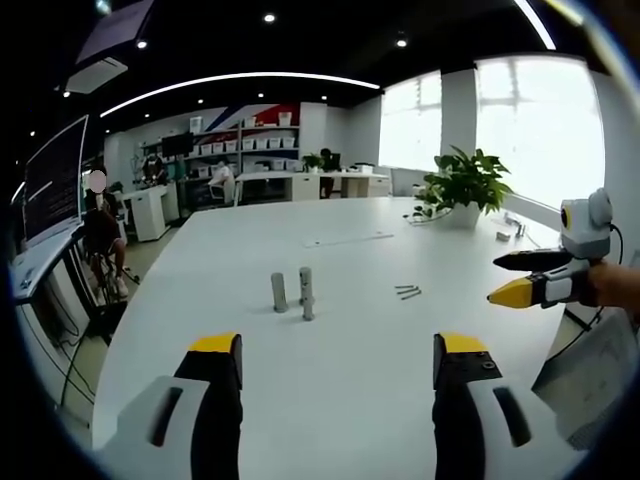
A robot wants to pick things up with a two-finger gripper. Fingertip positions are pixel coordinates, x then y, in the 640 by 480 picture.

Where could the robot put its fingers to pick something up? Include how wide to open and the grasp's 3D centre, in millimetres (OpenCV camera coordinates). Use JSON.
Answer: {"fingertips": [[260, 292], [298, 292]], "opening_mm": 61, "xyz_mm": [-84, 77, 317]}

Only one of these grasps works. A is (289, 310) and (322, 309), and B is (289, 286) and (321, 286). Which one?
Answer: B

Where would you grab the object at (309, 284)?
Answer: [[292, 289], [319, 286]]

